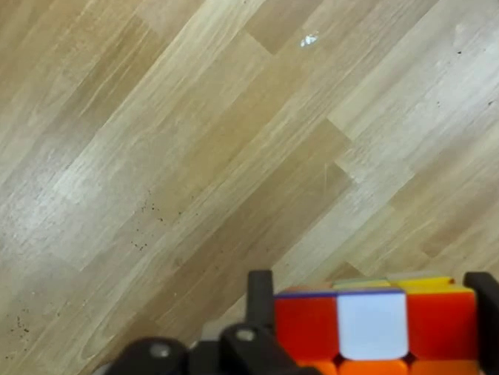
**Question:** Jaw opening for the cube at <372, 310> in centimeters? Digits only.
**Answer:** 1.9

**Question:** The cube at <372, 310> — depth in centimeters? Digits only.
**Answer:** 14.7

